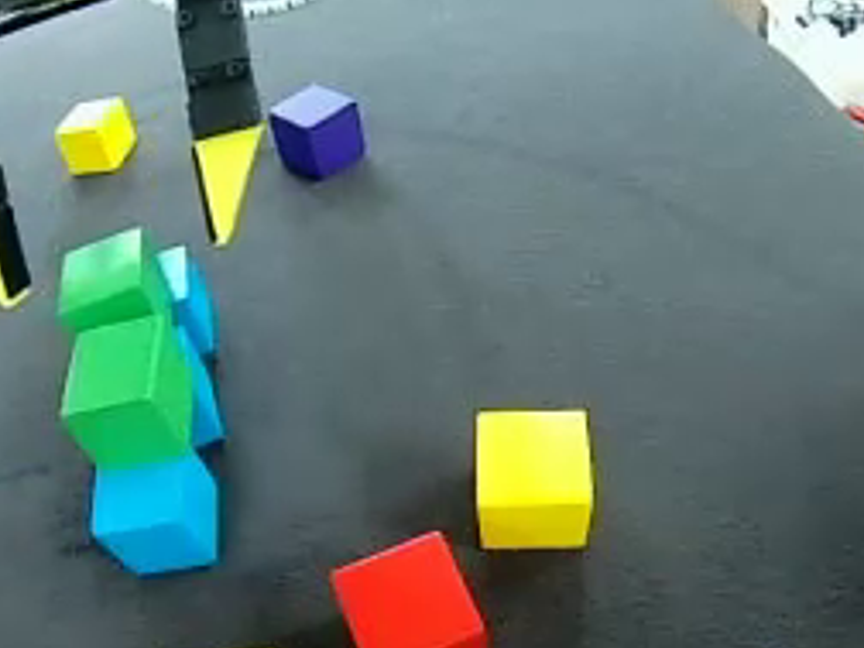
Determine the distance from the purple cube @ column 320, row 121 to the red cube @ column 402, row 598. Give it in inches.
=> 8.5 inches.
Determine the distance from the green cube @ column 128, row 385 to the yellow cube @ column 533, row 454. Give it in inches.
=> 4.4 inches.
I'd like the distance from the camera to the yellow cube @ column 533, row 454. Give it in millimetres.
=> 194 millimetres.
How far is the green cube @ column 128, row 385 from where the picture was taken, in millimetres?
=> 176 millimetres.
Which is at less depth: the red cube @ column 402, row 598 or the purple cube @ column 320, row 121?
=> The red cube.
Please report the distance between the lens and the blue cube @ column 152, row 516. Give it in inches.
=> 7.3 inches.
